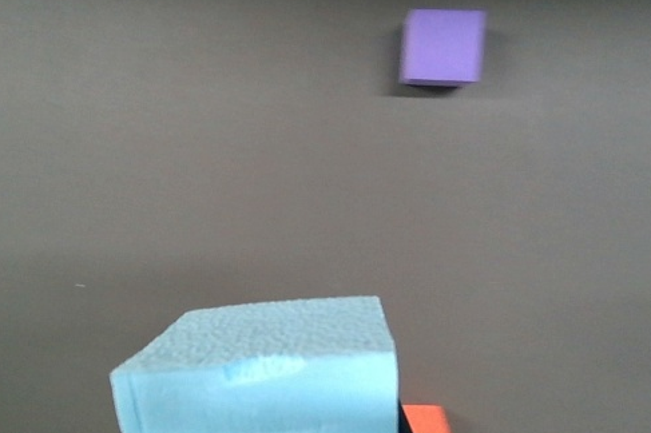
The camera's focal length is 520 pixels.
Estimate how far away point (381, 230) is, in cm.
55.6
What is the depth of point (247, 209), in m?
0.562
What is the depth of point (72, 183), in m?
0.570
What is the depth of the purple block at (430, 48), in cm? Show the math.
Physical span ~ 7.4 cm
Edges: (400, 48), (483, 48)
Span in pixels = 483 - 400 = 83 px
Distance from the camera = focal length * physical span / span in pixels = 520 * 7.4 / 83 = 46.4 cm
